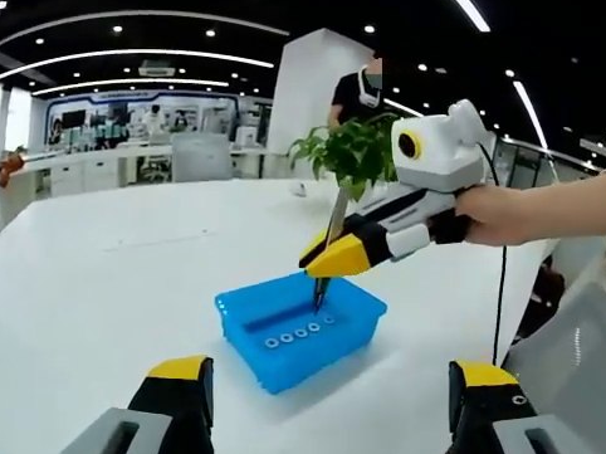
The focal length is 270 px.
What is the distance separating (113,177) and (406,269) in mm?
2511

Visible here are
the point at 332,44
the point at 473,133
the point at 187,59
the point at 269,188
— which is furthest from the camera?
the point at 187,59

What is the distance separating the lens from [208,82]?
174.77 inches

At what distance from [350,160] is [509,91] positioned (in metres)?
4.334

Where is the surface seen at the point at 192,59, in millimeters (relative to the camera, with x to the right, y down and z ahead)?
(-2257, -3251, 4137)

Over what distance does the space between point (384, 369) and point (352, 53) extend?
3631 mm

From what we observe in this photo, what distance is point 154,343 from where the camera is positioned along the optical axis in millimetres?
252

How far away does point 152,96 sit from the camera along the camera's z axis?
4.103 m

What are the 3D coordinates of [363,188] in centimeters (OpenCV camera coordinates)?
(16.9, -10.9, 72.3)

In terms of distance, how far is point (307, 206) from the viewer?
87.4cm

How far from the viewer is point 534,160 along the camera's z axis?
12.173 ft

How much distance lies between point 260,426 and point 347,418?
80 millimetres

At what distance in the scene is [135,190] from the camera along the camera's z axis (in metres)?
0.863

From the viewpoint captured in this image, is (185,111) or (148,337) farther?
(185,111)

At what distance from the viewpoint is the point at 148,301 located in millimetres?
322

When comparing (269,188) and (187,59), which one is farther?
(187,59)

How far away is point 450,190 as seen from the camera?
0.190 m

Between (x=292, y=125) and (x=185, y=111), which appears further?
(x=185, y=111)

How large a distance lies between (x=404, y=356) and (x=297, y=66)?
3639 millimetres

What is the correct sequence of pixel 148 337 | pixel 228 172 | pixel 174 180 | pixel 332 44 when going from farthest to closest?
1. pixel 332 44
2. pixel 228 172
3. pixel 174 180
4. pixel 148 337

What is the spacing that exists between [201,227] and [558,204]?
64.9 cm

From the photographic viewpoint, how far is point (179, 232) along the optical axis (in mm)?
562

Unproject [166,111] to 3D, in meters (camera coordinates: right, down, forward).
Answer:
(-2.688, -2.210, 4.294)
